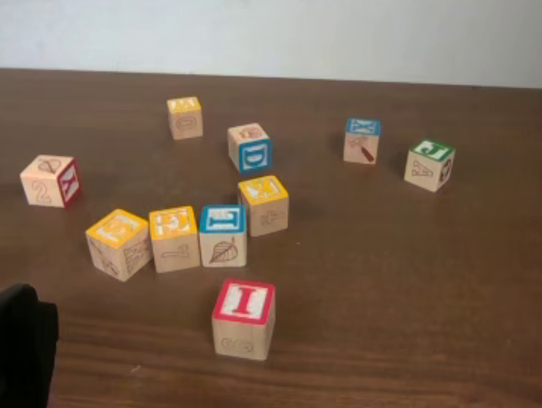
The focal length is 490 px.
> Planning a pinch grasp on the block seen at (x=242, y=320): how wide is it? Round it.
3 centimeters
